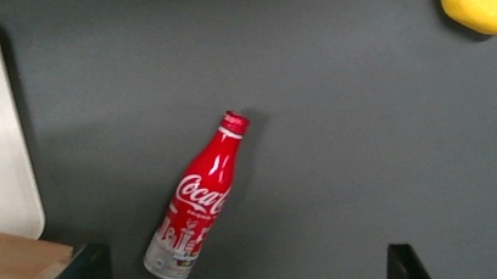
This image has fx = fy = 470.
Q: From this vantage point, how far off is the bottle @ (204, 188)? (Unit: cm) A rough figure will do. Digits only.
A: 49
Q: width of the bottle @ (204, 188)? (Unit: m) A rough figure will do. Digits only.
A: 0.05
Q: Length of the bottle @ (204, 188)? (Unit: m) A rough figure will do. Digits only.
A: 0.19
